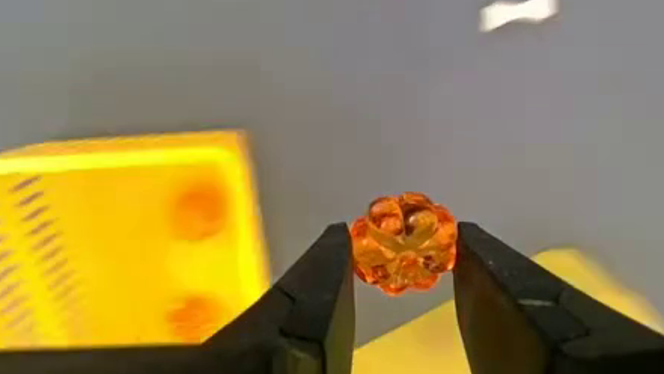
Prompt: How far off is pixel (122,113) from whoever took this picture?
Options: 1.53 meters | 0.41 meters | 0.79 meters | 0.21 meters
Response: 0.21 meters

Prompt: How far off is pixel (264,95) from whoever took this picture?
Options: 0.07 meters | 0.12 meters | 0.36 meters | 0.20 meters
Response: 0.20 meters

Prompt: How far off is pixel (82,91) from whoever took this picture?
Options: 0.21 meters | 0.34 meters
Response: 0.21 meters

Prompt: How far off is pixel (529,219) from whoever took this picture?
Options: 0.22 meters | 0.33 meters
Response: 0.22 meters

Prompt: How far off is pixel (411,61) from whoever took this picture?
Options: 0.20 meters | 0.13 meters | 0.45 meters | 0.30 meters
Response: 0.20 meters

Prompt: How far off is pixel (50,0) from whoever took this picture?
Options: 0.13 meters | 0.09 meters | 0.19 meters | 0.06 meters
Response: 0.19 meters

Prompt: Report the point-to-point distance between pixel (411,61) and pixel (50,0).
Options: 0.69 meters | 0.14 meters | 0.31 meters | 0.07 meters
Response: 0.14 meters

